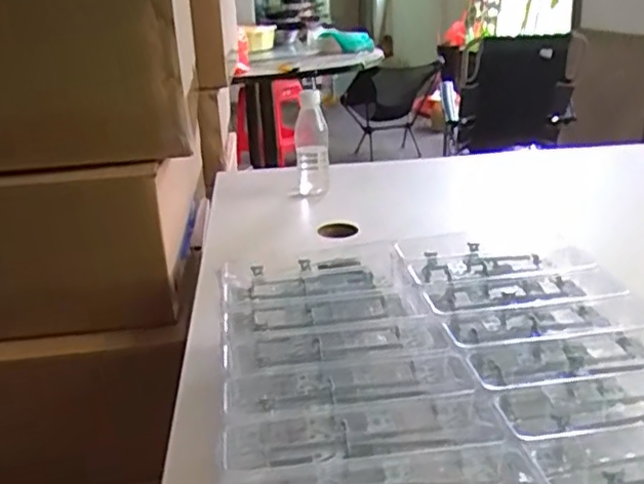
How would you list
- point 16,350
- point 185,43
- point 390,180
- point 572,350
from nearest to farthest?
point 572,350 → point 16,350 → point 185,43 → point 390,180

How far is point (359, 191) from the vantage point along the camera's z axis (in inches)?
47.08

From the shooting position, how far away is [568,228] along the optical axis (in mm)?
1321

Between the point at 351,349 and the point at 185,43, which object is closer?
the point at 351,349

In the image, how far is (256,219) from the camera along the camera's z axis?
1.077m

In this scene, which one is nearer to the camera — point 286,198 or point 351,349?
point 351,349

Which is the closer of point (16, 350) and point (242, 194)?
point (16, 350)

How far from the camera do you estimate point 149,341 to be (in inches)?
34.07

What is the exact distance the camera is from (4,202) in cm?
82.9

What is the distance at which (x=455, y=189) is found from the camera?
129.6 cm

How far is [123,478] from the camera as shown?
91.4 centimetres

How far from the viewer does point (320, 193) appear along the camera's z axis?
110.4 centimetres

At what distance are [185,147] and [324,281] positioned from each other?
0.309 meters

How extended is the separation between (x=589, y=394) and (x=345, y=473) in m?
0.178

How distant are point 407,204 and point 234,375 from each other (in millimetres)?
816

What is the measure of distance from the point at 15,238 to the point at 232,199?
1.093 ft

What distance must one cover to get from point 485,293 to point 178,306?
43.3 centimetres

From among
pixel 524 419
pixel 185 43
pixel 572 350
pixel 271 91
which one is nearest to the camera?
pixel 524 419

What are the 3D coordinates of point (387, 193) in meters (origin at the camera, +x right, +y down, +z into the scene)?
(0.123, -0.092, 1.234)

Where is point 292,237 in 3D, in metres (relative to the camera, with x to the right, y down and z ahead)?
(-0.042, -0.007, 0.951)

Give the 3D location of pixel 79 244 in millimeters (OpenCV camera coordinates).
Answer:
(-331, 3, 894)

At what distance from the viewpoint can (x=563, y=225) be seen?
1.320 meters

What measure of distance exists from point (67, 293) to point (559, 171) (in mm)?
944
